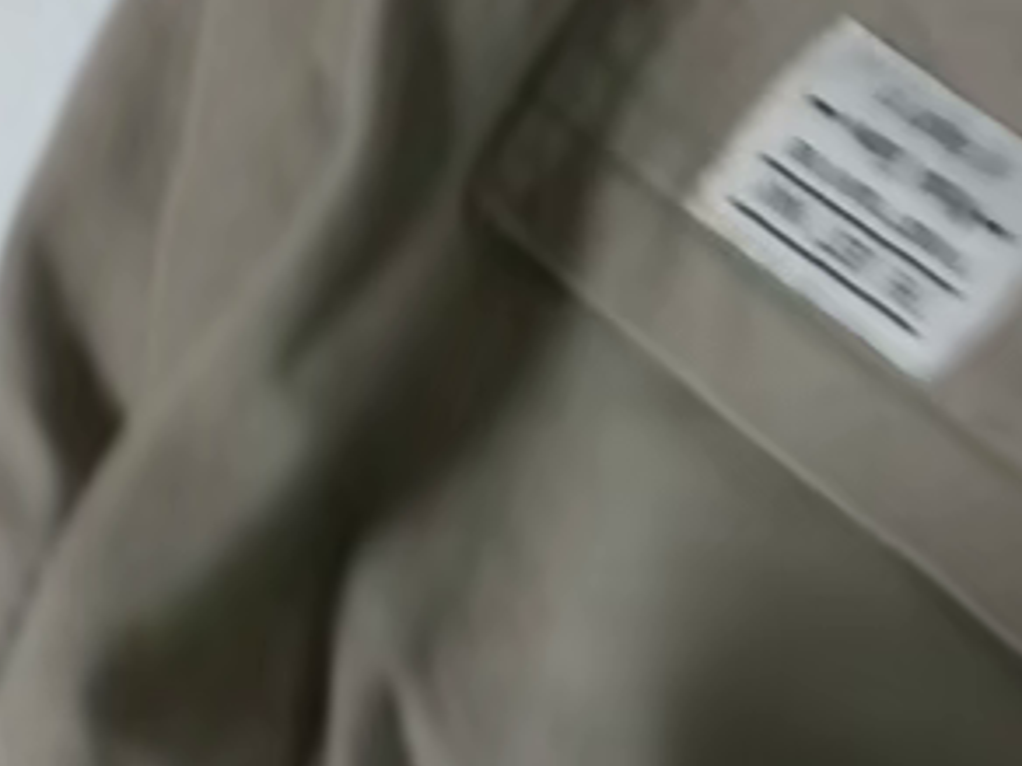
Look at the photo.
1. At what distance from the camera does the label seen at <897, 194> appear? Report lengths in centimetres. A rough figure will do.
22
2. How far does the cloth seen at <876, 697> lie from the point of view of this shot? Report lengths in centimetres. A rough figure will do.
21
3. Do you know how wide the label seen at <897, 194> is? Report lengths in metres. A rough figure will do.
0.03
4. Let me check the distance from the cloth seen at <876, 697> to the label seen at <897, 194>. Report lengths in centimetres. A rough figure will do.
5
